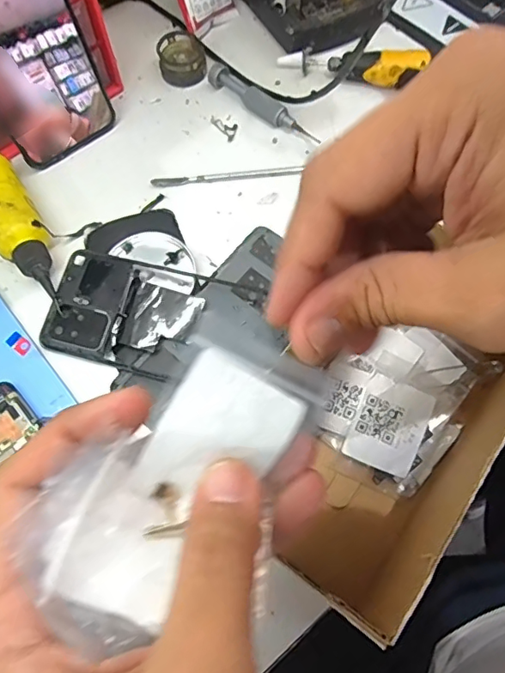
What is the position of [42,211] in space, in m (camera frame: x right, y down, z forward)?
(-0.155, -0.092, 0.382)

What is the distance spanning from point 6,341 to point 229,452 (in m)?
0.23

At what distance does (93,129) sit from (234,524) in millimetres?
358

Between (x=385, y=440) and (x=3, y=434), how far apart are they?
22.1 centimetres

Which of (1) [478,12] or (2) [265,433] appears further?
(1) [478,12]

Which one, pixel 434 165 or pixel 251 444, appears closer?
pixel 434 165

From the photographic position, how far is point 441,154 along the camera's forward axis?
0.13 meters

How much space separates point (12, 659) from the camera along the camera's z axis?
0.12 meters

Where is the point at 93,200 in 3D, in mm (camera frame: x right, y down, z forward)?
(-120, -103, 390)

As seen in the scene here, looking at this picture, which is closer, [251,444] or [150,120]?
[251,444]

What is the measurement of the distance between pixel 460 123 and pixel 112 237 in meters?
0.29

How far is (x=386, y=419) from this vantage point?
29.2cm

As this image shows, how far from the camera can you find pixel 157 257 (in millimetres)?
359

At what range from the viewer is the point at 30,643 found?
0.12 m

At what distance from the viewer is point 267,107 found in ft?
1.34

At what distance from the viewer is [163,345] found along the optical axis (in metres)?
0.34

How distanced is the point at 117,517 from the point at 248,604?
4.8 centimetres

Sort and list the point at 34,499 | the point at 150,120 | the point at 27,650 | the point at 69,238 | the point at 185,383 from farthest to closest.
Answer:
the point at 150,120 > the point at 69,238 > the point at 185,383 > the point at 34,499 > the point at 27,650

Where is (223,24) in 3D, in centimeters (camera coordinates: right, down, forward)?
(-2.6, -27.9, 46.1)

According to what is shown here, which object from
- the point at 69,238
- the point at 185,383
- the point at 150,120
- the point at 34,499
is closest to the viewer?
the point at 34,499

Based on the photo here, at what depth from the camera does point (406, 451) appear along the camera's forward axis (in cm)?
29.0

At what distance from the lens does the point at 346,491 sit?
11.60 inches

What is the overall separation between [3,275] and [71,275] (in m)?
0.06
